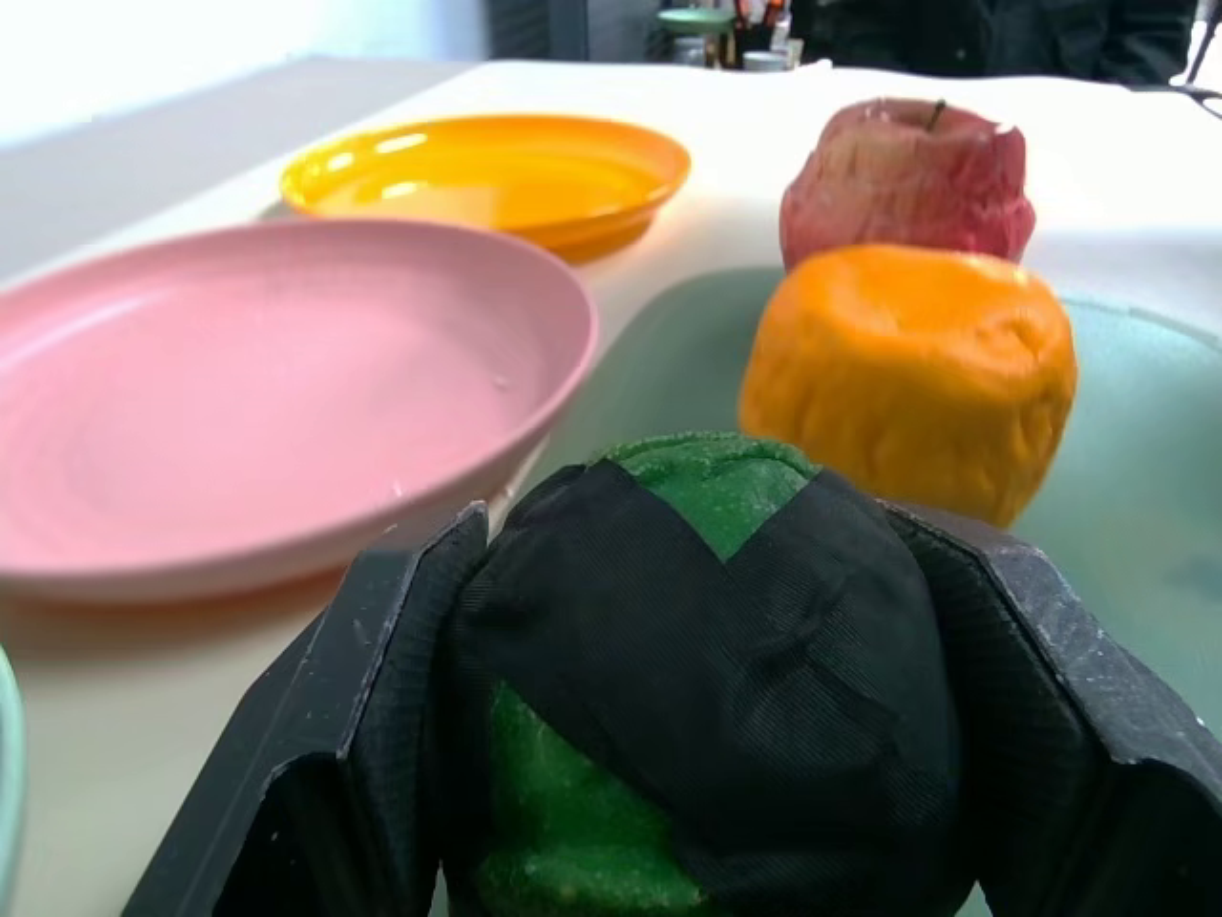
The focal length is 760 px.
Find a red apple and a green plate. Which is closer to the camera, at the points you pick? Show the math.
Red apple: at (902, 170), depth ~ 21.0 cm
Green plate: at (10, 702), depth ~ 12.6 cm
Depths: 12.6 < 21.0
Closer: green plate
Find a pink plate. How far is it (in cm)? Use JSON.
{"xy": [231, 402], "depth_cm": 21.9}
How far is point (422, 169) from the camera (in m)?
0.407
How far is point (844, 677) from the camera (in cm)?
6.2
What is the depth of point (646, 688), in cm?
6.2
